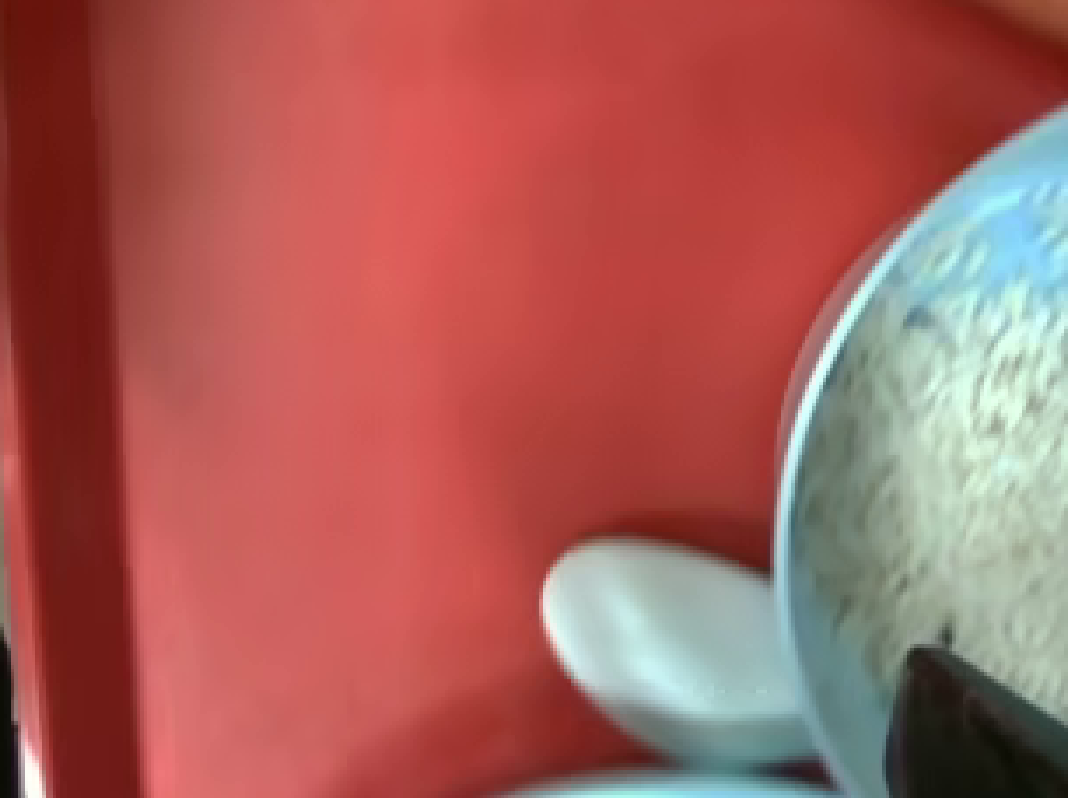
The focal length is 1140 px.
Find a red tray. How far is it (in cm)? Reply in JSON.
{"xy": [470, 113], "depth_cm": 18.5}
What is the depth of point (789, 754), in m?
0.189
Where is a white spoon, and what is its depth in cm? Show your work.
Position in the image: (656, 614)
Edge pixels: (639, 539), (699, 766)
Size in the image = √((699 − 639)² + (766 − 539)²) = 235 px
Actual size ≈ 3.9 cm
Depth = focal length × actual size / size in the image = 1140 × 3.9 / 235 = 18.9 cm
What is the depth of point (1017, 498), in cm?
17.7
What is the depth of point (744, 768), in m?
0.189
